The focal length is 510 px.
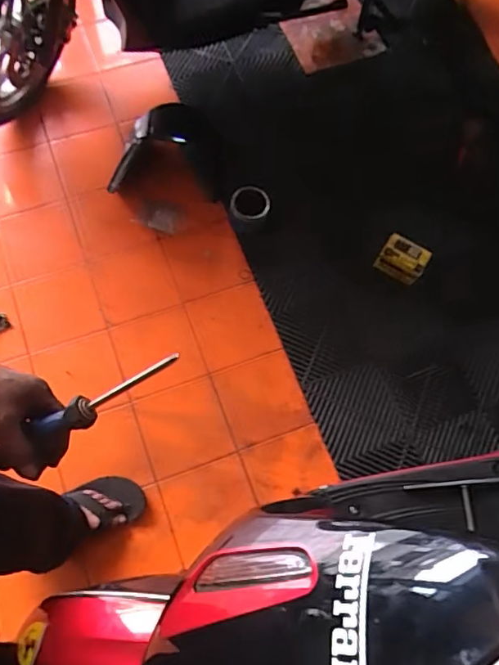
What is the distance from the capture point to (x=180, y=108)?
144.9cm

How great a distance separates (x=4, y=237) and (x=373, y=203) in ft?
3.488

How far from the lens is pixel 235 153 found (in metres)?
1.306

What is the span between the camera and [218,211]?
4.604 ft

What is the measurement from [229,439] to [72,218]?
778 mm

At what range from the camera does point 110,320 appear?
1.343m

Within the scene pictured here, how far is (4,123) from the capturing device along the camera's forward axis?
4.765ft

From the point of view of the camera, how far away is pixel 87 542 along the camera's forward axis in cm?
115.4

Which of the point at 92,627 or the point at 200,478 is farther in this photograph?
the point at 200,478

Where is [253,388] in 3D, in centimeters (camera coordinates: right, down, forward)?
(1.1, 14.0, 128.3)

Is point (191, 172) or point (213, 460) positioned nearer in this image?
point (213, 460)

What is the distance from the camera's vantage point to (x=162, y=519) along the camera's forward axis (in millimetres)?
1175

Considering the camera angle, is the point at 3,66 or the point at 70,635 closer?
the point at 70,635

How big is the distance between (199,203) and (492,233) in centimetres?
92.4

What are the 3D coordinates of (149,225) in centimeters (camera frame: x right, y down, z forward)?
(-28.1, -29.9, 143.1)

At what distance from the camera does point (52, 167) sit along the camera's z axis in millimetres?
1505

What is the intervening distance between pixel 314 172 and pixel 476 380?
2.210ft

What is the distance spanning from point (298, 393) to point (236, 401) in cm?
15.5

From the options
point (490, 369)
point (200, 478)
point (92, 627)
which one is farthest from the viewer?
point (490, 369)

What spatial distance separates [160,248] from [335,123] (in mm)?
592

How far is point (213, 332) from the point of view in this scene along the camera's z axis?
1329mm

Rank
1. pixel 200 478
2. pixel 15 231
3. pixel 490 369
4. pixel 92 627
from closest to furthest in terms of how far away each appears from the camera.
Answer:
1. pixel 92 627
2. pixel 200 478
3. pixel 490 369
4. pixel 15 231

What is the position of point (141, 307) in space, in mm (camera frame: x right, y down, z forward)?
(-284, -64, 1343)
